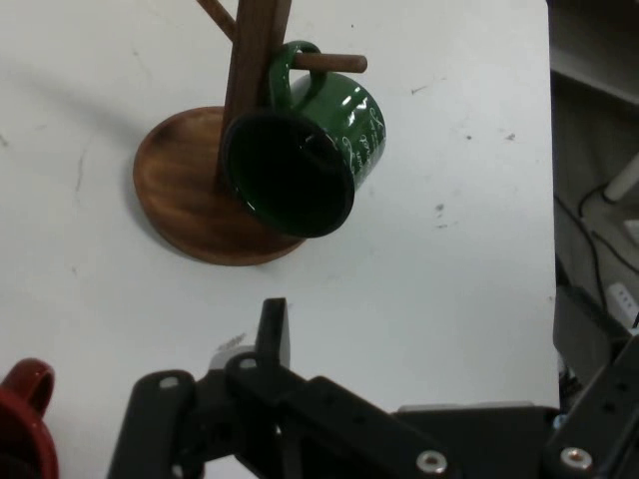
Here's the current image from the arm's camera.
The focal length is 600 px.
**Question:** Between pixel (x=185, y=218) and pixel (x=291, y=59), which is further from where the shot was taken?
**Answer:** Checking pixel (x=291, y=59) against pixel (x=185, y=218), the farther from the camera turns out to be pixel (x=185, y=218).

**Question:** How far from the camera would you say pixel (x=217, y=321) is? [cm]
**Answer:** The depth of pixel (x=217, y=321) is 41.2 cm.

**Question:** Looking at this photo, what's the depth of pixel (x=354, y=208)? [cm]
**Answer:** In this image, the depth of pixel (x=354, y=208) is roughly 50.2 cm.

